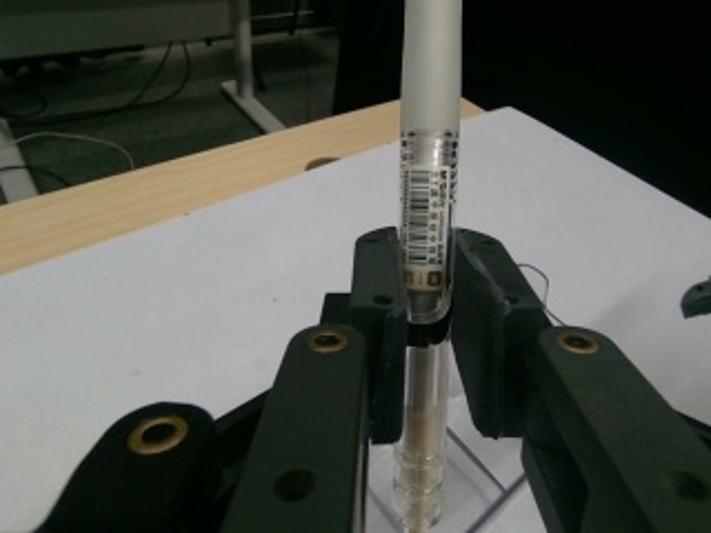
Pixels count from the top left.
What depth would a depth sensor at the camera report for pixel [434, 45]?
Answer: 9.2 centimeters
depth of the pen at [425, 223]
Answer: 9.9 centimeters
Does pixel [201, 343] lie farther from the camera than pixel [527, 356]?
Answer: yes
